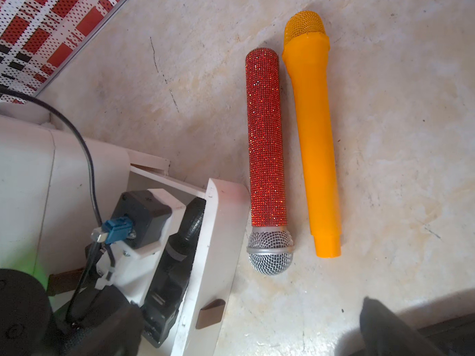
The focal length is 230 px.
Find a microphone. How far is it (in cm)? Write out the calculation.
Location: (270, 248)
Endpoints: (268, 48), (270, 275)
Apparent size = sqrt((270 - 268)**2 + (275 - 48)**2) = 227 px
True size ~ 23.2 cm
Depth = focal length * true size / apparent size = 230 * 23.2 / 227 = 23.5 cm
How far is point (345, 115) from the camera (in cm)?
25.2
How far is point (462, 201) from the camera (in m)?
0.205
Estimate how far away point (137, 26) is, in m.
0.406
